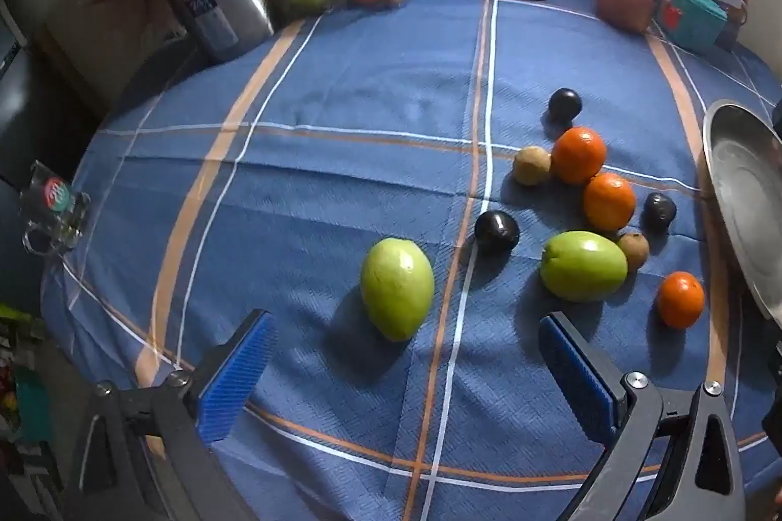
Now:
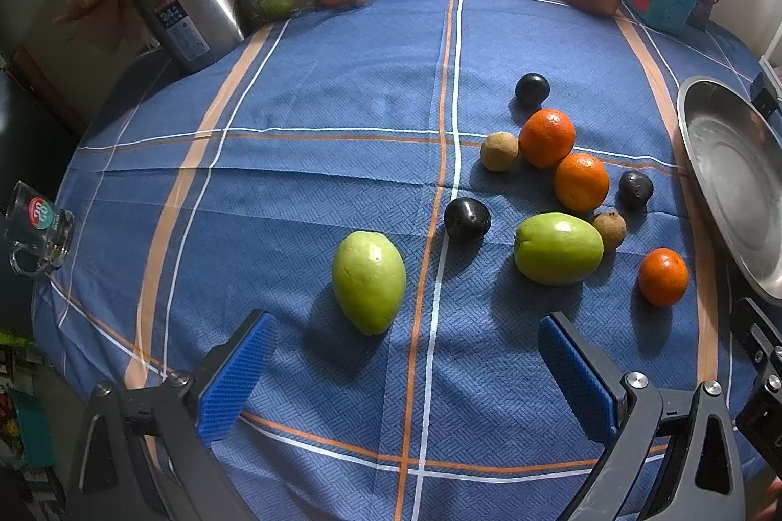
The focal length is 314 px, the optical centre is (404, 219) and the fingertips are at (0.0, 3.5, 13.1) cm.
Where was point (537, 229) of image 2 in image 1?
[565, 247]
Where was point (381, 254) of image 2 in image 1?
[412, 262]
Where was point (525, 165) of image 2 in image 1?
[556, 181]
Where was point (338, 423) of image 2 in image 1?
[354, 425]
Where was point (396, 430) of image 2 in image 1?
[412, 436]
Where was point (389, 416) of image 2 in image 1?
[407, 421]
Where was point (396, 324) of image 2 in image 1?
[420, 332]
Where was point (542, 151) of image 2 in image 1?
[573, 169]
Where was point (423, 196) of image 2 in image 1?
[454, 205]
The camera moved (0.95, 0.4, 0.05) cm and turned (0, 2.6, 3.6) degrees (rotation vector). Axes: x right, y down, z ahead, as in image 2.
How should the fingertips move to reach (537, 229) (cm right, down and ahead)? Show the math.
Match in image 1: (565, 247)
Lens distortion: too large to triangulate
Depth by eye ~ 14.6 cm
Right of the camera ~ 6.6 cm
Down from the camera ~ 0.5 cm
Offset = (right, down, depth) - fingertips = (6.6, 0.5, 14.6) - (0.0, 3.5, 13.1) = (6.6, -3.0, 1.5) cm
Between the fingers? no
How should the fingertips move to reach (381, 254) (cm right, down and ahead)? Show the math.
Match in image 1: (412, 262)
Lens distortion: small
With the camera's turn undone = (412, 262) rotated by (0, -2.6, -3.6) degrees = (400, 262)
Disparity in x = 400 - 381 = 19 px
Pixels from centre = 400 - 404 = -4 px
Depth = (focal length * move right - pixels from centre * move ahead) / disparity = (314 * 0.95 - (-4) * 0.05) / 19 = (298.3 - (-0.2)) / 19 = 298.5 / 19 = 15.7 cm
Right of the camera = (x - centre x) * depth / focal length = (381 - 404) * 15.7 / 314 = -1.1 cm
Down from the camera = (y - centre y) * depth / focal length = (254 - 219) * 15.7 / 314 = 1.8 cm
Offset = (right, down, depth) - fingertips = (-1.1, 1.8, 15.7) - (0.0, 3.5, 13.1) = (-1.1, -1.7, 2.6) cm
Between the fingers? no
